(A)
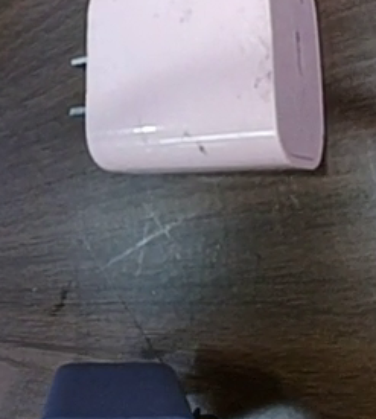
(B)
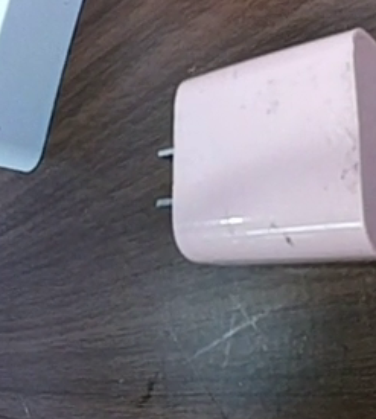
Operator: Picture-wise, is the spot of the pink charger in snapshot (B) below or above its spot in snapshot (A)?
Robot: below
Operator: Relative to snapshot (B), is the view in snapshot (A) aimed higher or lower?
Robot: lower
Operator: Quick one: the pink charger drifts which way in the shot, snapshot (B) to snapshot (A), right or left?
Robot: left
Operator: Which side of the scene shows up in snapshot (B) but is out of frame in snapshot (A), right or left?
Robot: left
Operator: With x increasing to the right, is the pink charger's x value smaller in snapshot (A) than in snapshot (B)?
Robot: yes
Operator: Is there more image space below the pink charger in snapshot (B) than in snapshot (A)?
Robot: no
